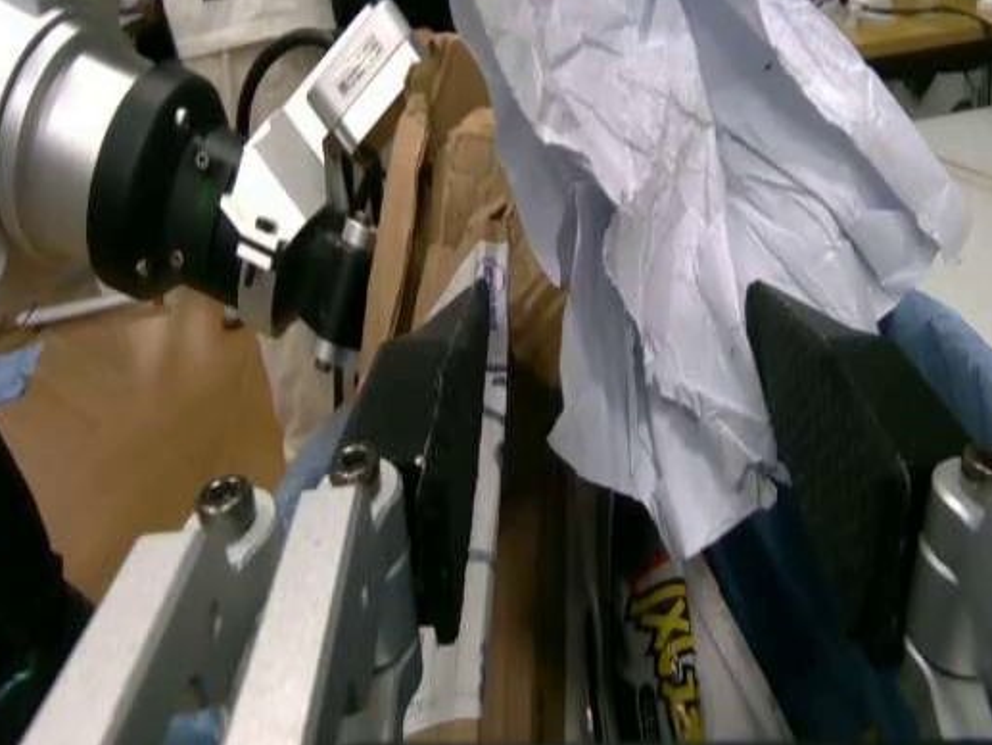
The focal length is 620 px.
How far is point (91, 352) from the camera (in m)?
2.294
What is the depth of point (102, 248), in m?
0.213
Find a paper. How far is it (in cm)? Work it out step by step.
Location: (701, 143)
Edge pixels: (524, 218), (913, 127)
Apparent size = sqrt((913 - 524)^2 + (218 - 127)^2) = 400 px
True size: about 9.4 cm
Depth = focal length * true size / apparent size = 620 * 9.4 / 400 = 14.6 cm
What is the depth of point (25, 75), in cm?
21.0
